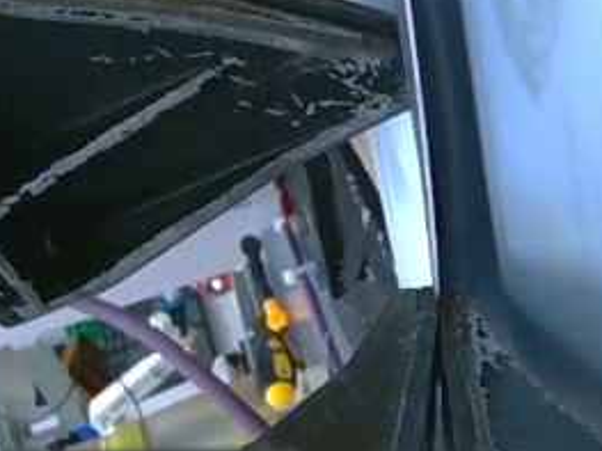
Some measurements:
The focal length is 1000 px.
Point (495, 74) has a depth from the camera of 12.2 centimeters.
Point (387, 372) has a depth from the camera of 10.5 centimeters.
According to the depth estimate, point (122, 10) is 16.1 centimeters from the camera.
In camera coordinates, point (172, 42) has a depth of 17.0 centimeters.
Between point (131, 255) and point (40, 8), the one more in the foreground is point (40, 8).
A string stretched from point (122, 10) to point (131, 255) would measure 4.8 centimeters.
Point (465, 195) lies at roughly 14.7 centimeters from the camera.
